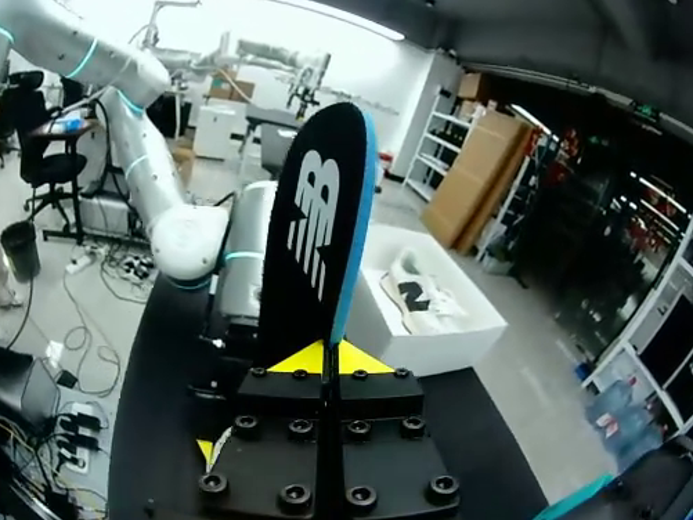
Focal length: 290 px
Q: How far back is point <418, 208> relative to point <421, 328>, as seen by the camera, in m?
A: 3.72 meters
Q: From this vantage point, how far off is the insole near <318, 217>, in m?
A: 0.12 meters
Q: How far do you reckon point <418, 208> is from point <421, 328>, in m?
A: 3.95 meters
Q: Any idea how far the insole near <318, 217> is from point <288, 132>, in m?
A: 2.43 meters
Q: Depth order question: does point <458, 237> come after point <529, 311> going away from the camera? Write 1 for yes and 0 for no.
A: 1
